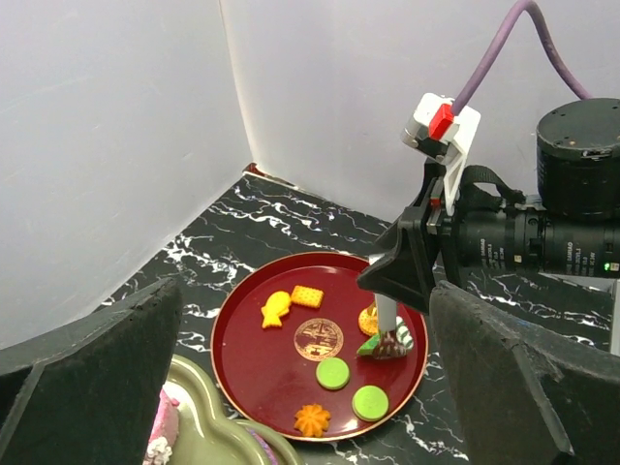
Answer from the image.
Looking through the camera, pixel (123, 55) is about 0.61m away.
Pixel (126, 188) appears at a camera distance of 0.68m.
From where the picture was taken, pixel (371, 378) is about 0.56m away.
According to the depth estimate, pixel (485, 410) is 0.10m from the camera.
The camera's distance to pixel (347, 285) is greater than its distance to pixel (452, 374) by 0.55m.
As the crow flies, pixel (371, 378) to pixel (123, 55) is 0.58m.
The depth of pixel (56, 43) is 0.53m.
